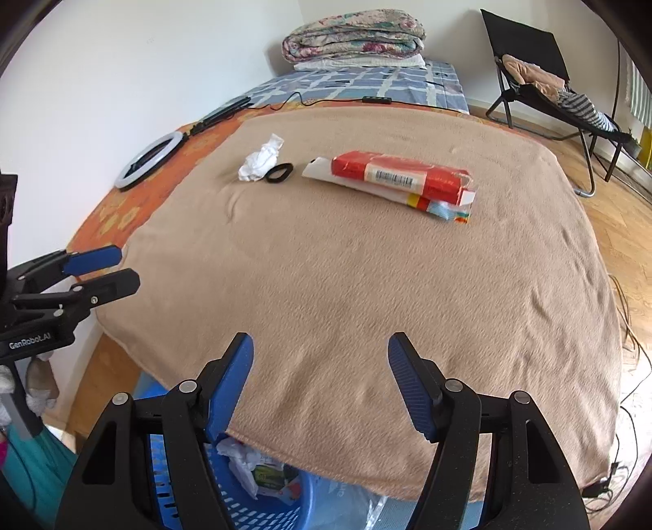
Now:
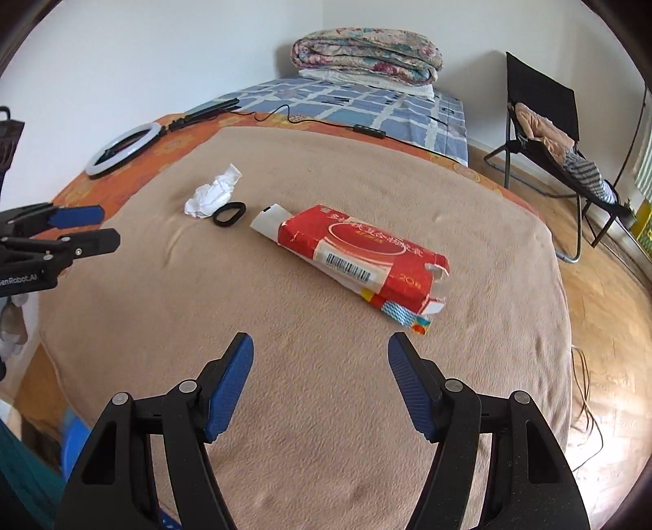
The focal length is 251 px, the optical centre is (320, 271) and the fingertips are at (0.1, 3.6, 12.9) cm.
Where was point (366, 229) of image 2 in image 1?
[399, 158]
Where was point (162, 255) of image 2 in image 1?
[225, 213]
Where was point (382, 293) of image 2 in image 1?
[424, 194]
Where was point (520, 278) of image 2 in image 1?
[535, 187]
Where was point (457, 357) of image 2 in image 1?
[499, 243]
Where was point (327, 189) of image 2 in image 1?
[357, 144]
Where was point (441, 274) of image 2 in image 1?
[467, 181]
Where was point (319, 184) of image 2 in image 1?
[350, 141]
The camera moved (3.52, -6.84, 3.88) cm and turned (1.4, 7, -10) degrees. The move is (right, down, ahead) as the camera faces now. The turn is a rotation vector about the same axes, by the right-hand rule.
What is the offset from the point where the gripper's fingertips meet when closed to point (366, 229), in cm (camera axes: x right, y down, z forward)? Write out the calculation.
Match in image 1: (399, 158)
Lens distortion: too large to triangulate
Estimated depth ~ 23.3 cm
Right of the camera = (x - centre x) * depth / focal length = (366 - 320) * 23.3 / 251 = 4.3 cm
Down from the camera = (y - centre y) * depth / focal length = (229 - 271) * 23.3 / 251 = -3.9 cm
From the fingertips = (right, down, depth) - fingertips = (4.3, -3.9, 23.3) - (0.1, 3.6, 12.9) = (4.2, -7.5, 10.4) cm
Between the fingers? no
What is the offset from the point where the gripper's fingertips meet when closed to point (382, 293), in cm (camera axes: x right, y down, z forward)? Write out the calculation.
Match in image 1: (424, 194)
Lens distortion: too large to triangulate
Estimated depth ~ 18.7 cm
Right of the camera = (x - centre x) * depth / focal length = (382 - 320) * 18.7 / 251 = 4.6 cm
Down from the camera = (y - centre y) * depth / focal length = (293 - 271) * 18.7 / 251 = 1.6 cm
From the fingertips = (right, down, depth) - fingertips = (4.6, 1.6, 18.7) - (0.1, 3.6, 12.9) = (4.5, -2.0, 5.8) cm
Between the fingers? no
